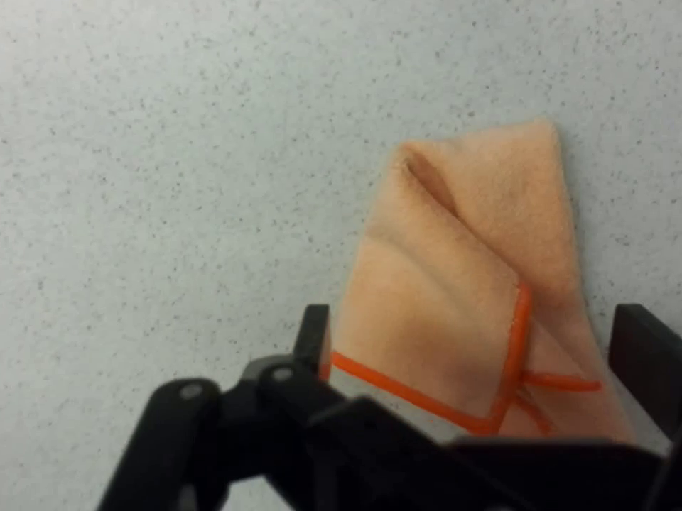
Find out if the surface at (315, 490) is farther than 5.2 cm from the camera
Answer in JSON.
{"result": true}

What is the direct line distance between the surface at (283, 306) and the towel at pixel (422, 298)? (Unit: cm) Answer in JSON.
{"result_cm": 7.3}

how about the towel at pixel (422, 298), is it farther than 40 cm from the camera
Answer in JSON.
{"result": false}

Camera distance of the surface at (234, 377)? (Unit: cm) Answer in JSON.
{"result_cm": 27.8}

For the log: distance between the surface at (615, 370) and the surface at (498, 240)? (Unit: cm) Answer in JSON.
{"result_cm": 9.4}

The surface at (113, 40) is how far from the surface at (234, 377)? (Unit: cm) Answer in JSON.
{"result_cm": 17.5}

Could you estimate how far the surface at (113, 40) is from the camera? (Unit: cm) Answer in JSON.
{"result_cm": 25.1}

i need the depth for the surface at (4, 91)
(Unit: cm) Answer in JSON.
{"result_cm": 26.5}

